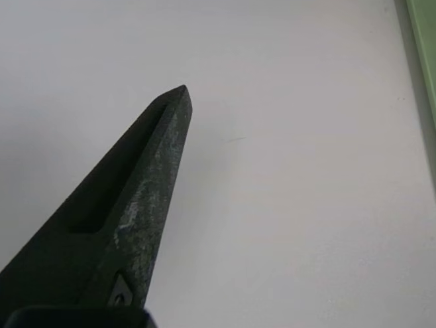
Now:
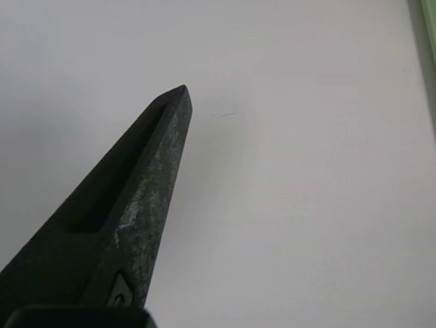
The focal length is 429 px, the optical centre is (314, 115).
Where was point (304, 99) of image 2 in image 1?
[306, 126]
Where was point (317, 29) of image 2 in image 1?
[318, 61]
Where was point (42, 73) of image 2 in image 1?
[67, 100]
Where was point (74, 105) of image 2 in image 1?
[95, 129]
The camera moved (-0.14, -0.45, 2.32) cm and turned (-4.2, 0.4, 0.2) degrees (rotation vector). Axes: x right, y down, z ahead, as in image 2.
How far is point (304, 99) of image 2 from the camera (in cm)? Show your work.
Same point in image 1: (306, 126)
Lens distortion: small
Corrected for the turn = (306, 126) rotated by (4.2, -0.4, -0.2) degrees = (303, 95)
Parallax in y = 95 - 99 = -4 px, too small to triangulate
Depth by eye: about 28.8 cm
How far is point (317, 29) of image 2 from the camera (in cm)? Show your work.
Same point in image 1: (318, 61)
Lens distortion: small
Corrected for the turn = (318, 61) rotated by (4.2, -0.4, -0.2) degrees = (315, 29)
Parallax in x = 315 - 317 = -2 px, too small to triangulate
Depth by eye: about 30.7 cm
